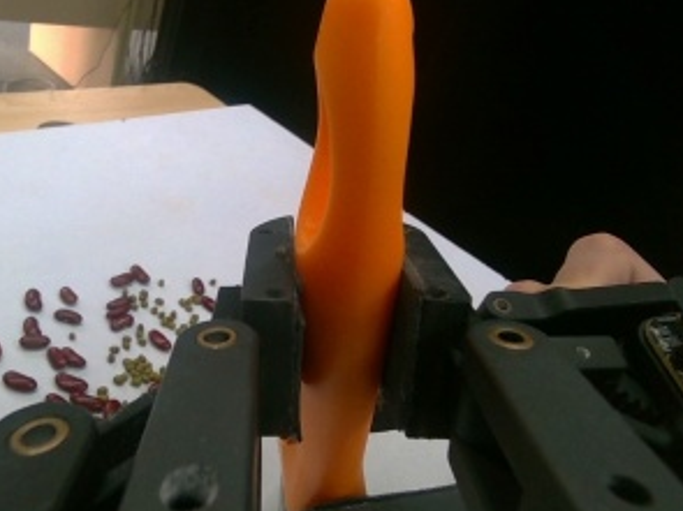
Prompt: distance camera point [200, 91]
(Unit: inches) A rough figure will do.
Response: 26 in

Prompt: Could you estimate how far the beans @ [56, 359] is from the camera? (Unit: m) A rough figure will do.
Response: 0.25 m

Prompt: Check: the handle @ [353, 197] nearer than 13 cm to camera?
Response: yes

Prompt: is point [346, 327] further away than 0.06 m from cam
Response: yes

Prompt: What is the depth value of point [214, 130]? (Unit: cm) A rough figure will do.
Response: 54 cm

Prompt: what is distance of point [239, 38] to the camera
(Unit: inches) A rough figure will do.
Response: 47 in

